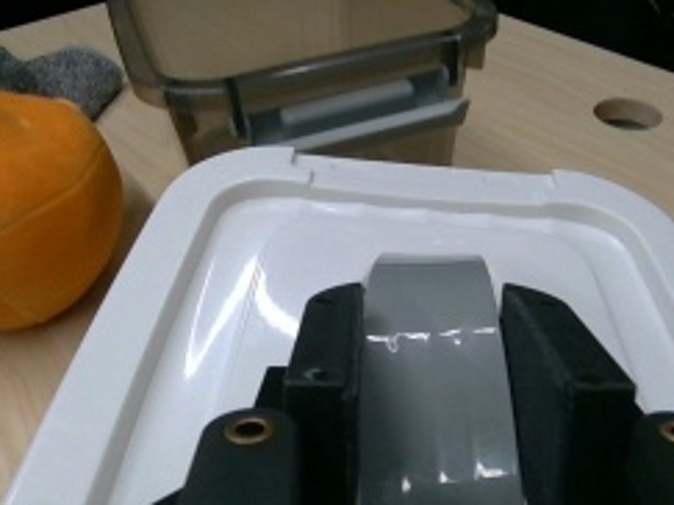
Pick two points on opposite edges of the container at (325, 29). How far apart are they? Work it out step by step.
Physical span: about 15.5 cm
Opposite edges: (123, 59), (481, 59)
Span in pixels = 481 - 123 = 358 px
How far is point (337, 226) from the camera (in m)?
0.191
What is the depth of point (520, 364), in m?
0.088
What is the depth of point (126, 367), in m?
0.126
